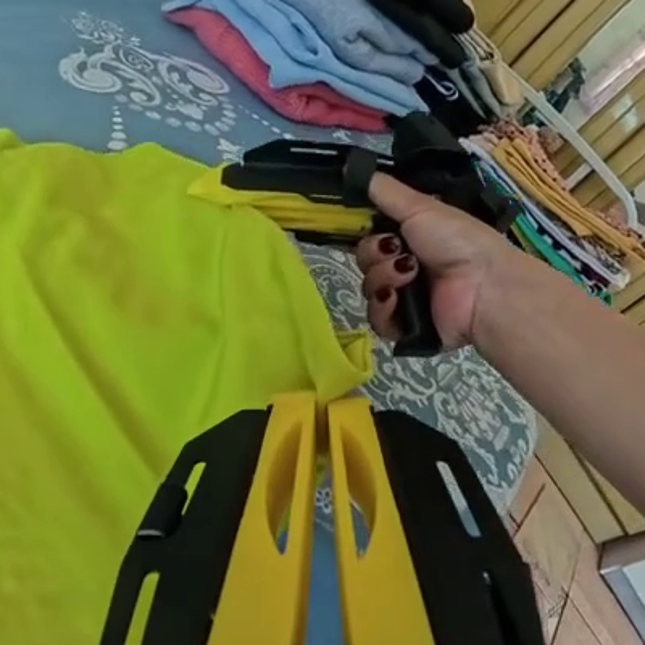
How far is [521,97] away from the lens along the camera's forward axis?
1042 mm

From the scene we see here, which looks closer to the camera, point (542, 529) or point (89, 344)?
point (89, 344)

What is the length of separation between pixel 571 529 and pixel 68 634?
1.71m

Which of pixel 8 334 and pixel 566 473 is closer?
pixel 8 334

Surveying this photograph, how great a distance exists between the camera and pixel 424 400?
41.3cm

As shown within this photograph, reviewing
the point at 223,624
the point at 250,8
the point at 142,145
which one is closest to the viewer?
the point at 223,624

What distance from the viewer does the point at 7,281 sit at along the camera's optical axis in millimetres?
243

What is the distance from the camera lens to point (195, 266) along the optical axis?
32.1 cm

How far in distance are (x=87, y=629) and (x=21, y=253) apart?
0.23 metres

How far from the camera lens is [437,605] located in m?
0.06

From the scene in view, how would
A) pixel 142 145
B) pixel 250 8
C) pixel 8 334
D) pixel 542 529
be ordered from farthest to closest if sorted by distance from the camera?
pixel 542 529 > pixel 250 8 > pixel 142 145 > pixel 8 334

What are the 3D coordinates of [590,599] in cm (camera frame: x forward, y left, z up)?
(124.6, -97.9, -94.3)

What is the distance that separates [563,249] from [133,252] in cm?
73.0

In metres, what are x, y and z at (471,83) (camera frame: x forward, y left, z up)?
(0.848, -0.295, 0.497)

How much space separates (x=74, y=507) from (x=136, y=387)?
78 millimetres

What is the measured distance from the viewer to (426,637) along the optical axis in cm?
5.8

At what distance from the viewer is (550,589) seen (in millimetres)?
1142

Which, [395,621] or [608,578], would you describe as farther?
[608,578]

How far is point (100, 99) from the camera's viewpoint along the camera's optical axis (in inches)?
17.66

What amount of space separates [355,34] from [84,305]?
514 mm

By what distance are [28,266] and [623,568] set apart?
6.196ft

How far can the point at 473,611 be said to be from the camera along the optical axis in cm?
6.1

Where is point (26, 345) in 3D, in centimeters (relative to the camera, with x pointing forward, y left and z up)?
(22.9, 16.9, -0.7)
